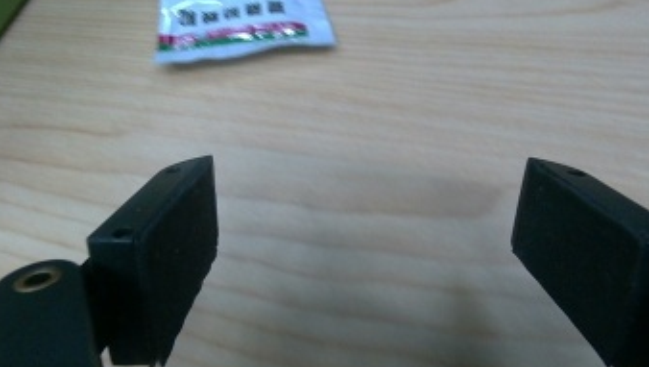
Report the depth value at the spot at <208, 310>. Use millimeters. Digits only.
120
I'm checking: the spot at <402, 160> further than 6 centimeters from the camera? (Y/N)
Y
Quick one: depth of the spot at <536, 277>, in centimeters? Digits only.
9
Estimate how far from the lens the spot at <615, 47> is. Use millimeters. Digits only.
160
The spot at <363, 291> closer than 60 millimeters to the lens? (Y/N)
N
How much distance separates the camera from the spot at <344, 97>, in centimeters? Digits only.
15
